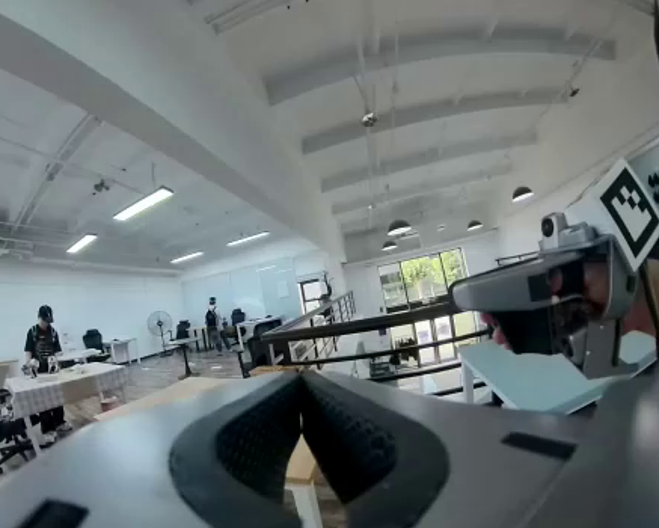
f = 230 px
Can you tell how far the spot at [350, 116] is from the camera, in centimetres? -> The depth is 350.1 cm.
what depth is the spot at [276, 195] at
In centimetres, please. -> The spot at [276, 195] sits about 229.5 cm away.
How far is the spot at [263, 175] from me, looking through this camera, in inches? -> Roughly 79.0 in.
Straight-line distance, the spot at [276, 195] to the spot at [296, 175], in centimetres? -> Best guess: 122.5 cm.
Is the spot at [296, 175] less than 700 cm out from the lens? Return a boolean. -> true
